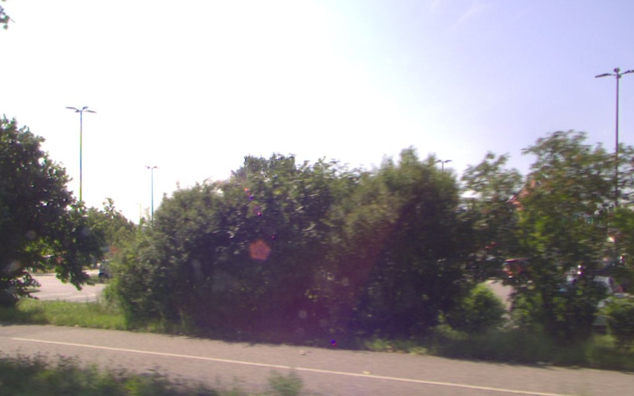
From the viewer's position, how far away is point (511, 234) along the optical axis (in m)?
9.25

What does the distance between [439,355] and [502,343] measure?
93 centimetres

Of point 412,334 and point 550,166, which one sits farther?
point 412,334

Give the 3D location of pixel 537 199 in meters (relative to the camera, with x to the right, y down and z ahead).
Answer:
(3.38, 0.04, 9.38)

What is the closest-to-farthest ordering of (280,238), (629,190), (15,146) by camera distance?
1. (629,190)
2. (280,238)
3. (15,146)

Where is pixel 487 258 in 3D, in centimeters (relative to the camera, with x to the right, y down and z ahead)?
(297, 104, 1047)

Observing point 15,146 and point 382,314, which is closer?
point 382,314

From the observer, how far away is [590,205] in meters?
9.99

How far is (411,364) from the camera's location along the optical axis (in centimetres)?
823

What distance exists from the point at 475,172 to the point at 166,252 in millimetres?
6287

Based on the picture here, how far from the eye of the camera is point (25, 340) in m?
10.4

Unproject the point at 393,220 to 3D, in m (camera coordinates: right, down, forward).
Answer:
(1.27, 0.38, 10.01)

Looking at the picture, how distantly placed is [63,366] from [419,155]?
21.8 feet

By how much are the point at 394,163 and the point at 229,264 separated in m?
3.89

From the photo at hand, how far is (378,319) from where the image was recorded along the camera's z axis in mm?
10201

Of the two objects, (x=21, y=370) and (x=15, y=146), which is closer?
(x=21, y=370)

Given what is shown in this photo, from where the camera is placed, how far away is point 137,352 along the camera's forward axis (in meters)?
9.06

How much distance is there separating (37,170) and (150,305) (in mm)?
7981

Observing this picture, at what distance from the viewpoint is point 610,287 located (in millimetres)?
10092

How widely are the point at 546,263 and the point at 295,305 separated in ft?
15.6

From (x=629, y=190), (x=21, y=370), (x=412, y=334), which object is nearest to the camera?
(x=21, y=370)

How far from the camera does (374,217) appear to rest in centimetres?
1018

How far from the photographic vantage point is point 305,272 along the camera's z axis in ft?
38.1
